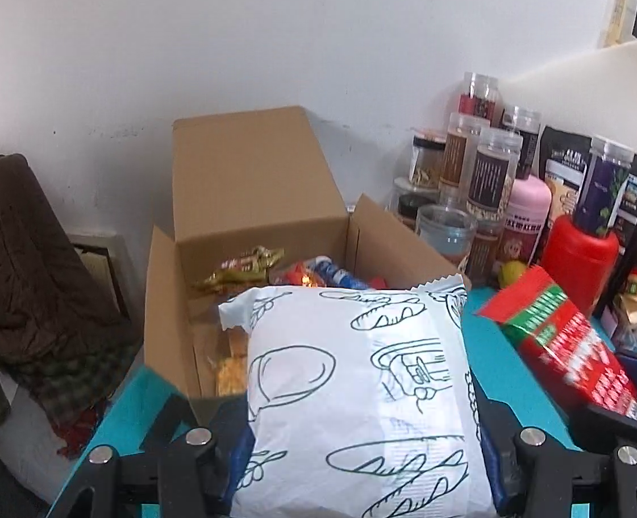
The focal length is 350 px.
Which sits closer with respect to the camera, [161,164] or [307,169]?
[307,169]

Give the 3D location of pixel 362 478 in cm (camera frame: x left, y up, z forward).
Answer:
(-0.8, -4.5, 6.2)

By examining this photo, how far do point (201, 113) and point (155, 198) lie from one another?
231mm

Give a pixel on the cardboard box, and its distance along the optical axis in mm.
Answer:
[250,211], 441 mm

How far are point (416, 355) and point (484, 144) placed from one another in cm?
39.9

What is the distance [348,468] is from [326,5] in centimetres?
62.5

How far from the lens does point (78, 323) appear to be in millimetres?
671

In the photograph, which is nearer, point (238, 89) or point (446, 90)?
point (446, 90)

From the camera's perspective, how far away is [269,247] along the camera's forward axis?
17.73 inches

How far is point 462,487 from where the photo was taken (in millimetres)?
61

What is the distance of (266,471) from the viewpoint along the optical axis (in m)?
0.065

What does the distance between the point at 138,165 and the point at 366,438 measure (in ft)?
2.614

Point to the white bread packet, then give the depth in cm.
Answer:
(363,404), 7.3 cm

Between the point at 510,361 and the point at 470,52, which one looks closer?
the point at 510,361

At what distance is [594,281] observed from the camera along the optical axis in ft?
1.107

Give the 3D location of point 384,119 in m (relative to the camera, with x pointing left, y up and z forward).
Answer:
(-0.109, 0.241, 0.561)

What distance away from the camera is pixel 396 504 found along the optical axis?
0.059 metres

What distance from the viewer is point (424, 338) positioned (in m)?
0.088

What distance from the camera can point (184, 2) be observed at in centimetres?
50.1
